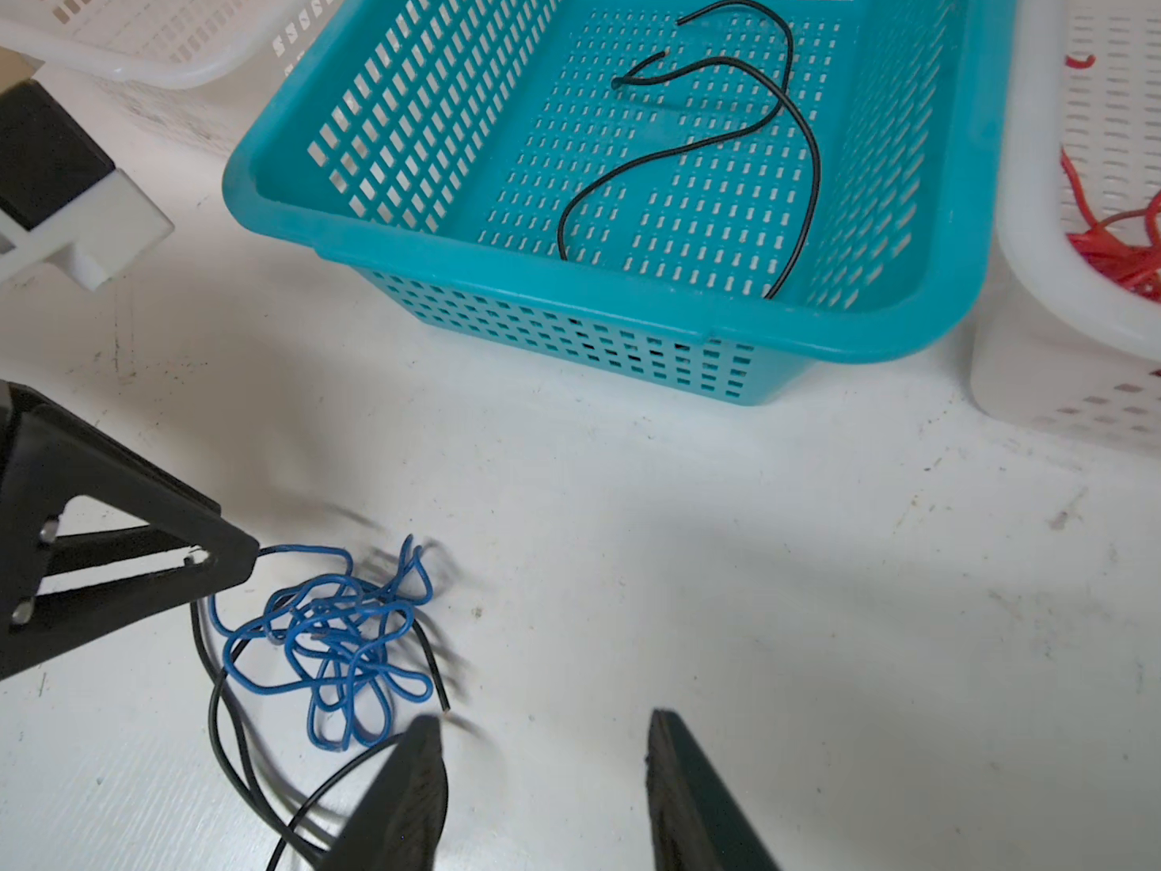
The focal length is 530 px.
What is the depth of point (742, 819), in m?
0.07
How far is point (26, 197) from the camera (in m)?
0.13
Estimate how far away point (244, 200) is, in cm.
20.7
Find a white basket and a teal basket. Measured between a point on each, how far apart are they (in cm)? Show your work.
White basket: pixel (1102, 366), depth: about 16.1 cm
Teal basket: pixel (416, 158), depth: about 28.4 cm
Offset in the image plane: about 26.5 cm
Depth offset = 28.4 - 16.1 = 12.3 cm
Straight-line distance = sqrt(offset in the image plane^2 + depth offset^2) = sqrt(26.5^2 + 12.3^2) = 29.2 cm
